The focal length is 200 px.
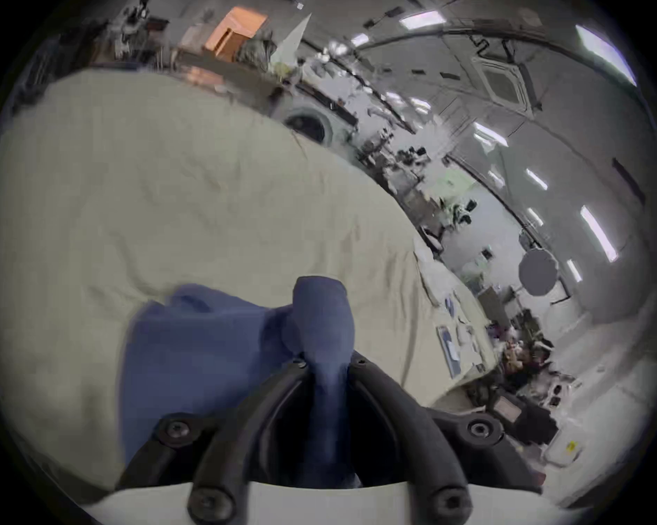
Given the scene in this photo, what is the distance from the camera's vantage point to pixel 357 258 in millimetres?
380

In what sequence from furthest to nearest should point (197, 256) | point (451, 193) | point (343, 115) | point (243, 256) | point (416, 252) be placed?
point (451, 193)
point (343, 115)
point (416, 252)
point (243, 256)
point (197, 256)

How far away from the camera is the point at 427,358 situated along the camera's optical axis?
0.349 m

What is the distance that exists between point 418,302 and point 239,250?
1.405 ft

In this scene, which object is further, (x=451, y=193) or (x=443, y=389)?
(x=451, y=193)

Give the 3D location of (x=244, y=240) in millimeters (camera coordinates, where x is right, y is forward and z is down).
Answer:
(-100, 223, -27)

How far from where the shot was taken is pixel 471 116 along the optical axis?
14.589 feet

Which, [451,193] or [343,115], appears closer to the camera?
[343,115]

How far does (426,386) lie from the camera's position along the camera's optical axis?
0.297 metres

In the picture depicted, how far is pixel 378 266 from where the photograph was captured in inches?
16.47

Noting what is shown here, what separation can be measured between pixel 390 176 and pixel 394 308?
4.574 meters

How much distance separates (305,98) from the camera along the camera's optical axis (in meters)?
1.064

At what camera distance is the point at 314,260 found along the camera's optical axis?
291 millimetres

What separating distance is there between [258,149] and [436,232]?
178.14 inches

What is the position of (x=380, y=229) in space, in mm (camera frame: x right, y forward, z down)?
(153, 569, -97)

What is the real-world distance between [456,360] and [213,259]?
1.946ft

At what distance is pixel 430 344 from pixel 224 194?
49.2 centimetres

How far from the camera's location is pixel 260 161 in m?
0.356

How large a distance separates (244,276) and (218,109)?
0.536 metres

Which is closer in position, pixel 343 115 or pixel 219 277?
pixel 219 277

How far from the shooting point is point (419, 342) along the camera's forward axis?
35.9 centimetres

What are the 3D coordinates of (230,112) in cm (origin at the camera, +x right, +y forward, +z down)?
(-28.8, 43.1, -44.7)

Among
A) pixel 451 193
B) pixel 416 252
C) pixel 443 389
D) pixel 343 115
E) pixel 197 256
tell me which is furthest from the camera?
pixel 451 193
